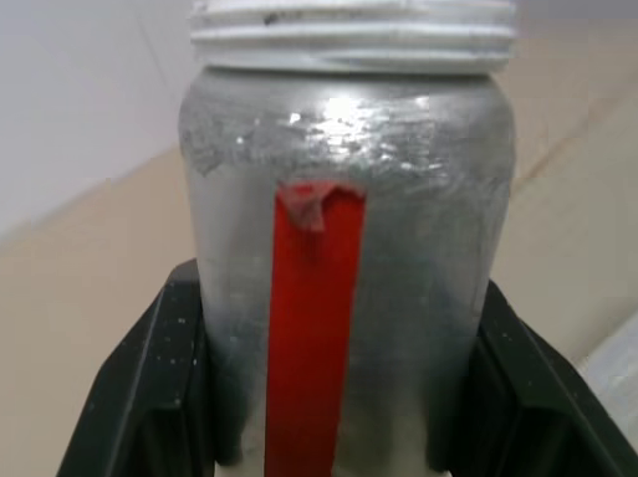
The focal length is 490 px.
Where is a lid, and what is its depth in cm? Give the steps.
Position in the image: (407, 32)
Opposite edges: (190, 33), (514, 33)
Size in pixels = 514 − 190 = 324 px
Physical size ≈ 3.9 cm
Depth = focal length × physical size ÷ size in pixels = 490 × 3.9 ÷ 324 = 5.9 cm
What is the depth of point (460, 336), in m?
0.06
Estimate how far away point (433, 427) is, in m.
0.07
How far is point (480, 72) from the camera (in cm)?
5.8
